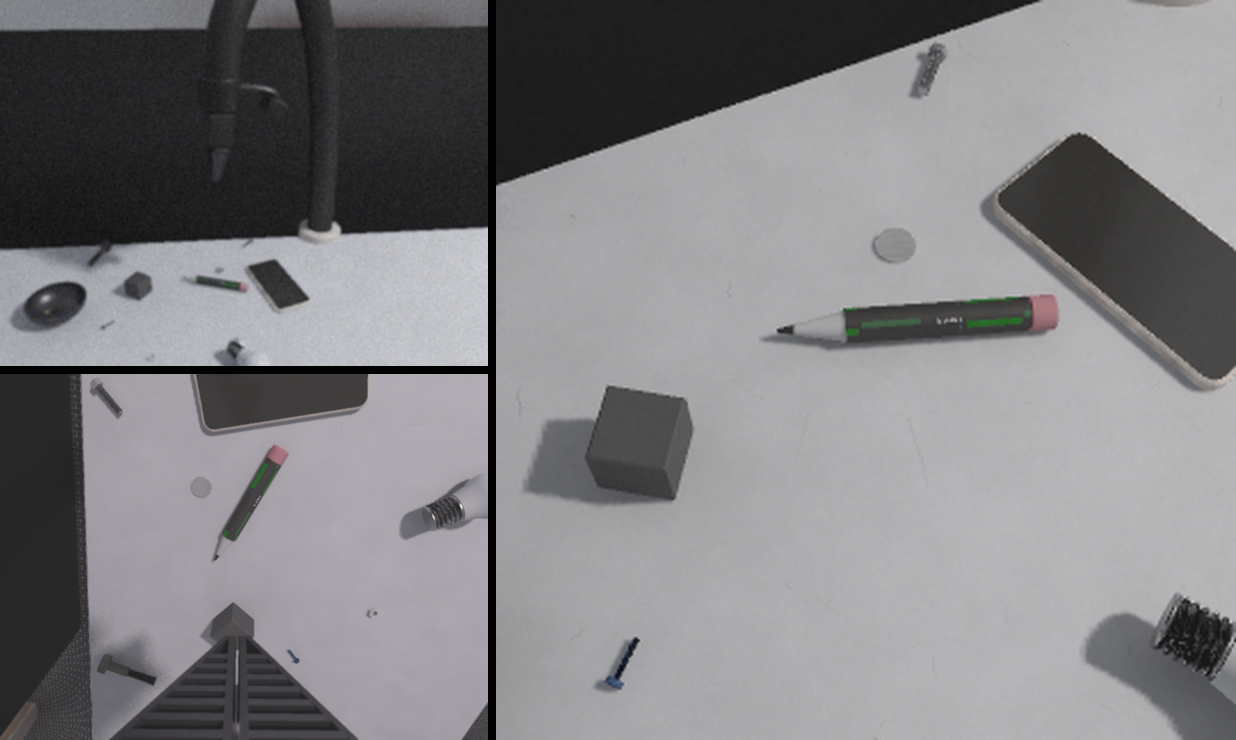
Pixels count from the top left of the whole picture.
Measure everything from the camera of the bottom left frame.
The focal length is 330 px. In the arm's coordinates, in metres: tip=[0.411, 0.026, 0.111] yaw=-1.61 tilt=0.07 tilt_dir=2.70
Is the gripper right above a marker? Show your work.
Marker: at (252, 497)
Going straight down, the gripper lands at: (245, 502)
Offset right in the image ≈ 0.007 m
Offset up in the image ≈ 0.006 m
Image right, in the arm's axes = (cos(yaw), sin(yaw)) = (cos(-1.61), sin(-1.61)) = (-0.039, -0.999)
Image up, in the arm's axes = (-sin(yaw), cos(yaw)) = (0.999, -0.039)
Move = offset right · image right + offset up · image up = 0.007 · (-0.039, -0.999) + 0.006 · (0.999, -0.039) = (0.006, -0.007) m
Target = tip + move = (0.411, 0.026) + (0.006, -0.007) = (0.417, 0.019) m
Length of the move = √(0.006² + (-0.007)²) = 0.009 m
Lined up (within 0.02 m)? 0.009 < 0.02, so yes
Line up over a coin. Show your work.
Coin: at (201, 487)
Going straight down, the gripper lands at: (245, 502)
Offset right in the image ≈ -0.042 m
Offset up in the image ≈ 0.010 m
Image right, in the arm's axes = (cos(yaw), sin(yaw)) = (cos(-1.61), sin(-1.61)) = (-0.039, -0.999)
Image up, in the arm's axes = (-sin(yaw), cos(yaw)) = (0.999, -0.039)
Move = offset right · image right + offset up · image up = -0.042 · (-0.039, -0.999) + 0.010 · (0.999, -0.039) = (0.012, 0.042) m
Target = tip + move = (0.411, 0.026) + (0.012, 0.042) = (0.423, 0.068) m
Length of the move = √(0.012² + 0.042²) = 0.044 m
Lined up before the move (within 0.02 m)? 0.044 ≥ 0.02, so no
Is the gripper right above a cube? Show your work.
Cube: at (232, 623)
Going straight down, the gripper lands at: (245, 502)
Offset right in the image ≈ -0.010 m
Offset up in the image ≈ -0.125 m
Image right, in the arm's axes = (cos(yaw), sin(yaw)) = (cos(-1.61), sin(-1.61)) = (-0.039, -0.999)
Image up, in the arm's axes = (-sin(yaw), cos(yaw)) = (0.999, -0.039)
Move = offset right · image right + offset up · image up = -0.010 · (-0.039, -0.999) + (-0.125) · (0.999, -0.039) = (-0.124, 0.015) m
Target = tip + move = (0.411, 0.026) + (-0.124, 0.015) = (0.287, 0.041) m
Length of the move = √((-0.124)² + 0.015²) = 0.125 m
Lined up (within 0.02 m)? 0.125 ≥ 0.02, so no
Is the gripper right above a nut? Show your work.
Nut: at (373, 614)
Going straight down, the gripper lands at: (245, 502)
Offset right in the image ≈ 0.150 m
Offset up in the image ≈ -0.131 m
Image right, in the arm's axes = (cos(yaw), sin(yaw)) = (cos(-1.61), sin(-1.61)) = (-0.039, -0.999)
Image up, in the arm's axes = (-sin(yaw), cos(yaw)) = (0.999, -0.039)
Move = offset right · image right + offset up · image up = 0.150 · (-0.039, -0.999) + (-0.131) · (0.999, -0.039) = (-0.137, -0.145) m
Target = tip + move = (0.411, 0.026) + (-0.137, -0.145) = (0.274, -0.119) m
Length of the move = √((-0.137)² + (-0.145)²) = 0.199 m
Lined up (within 0.02 m)? 0.199 ≥ 0.02, so no
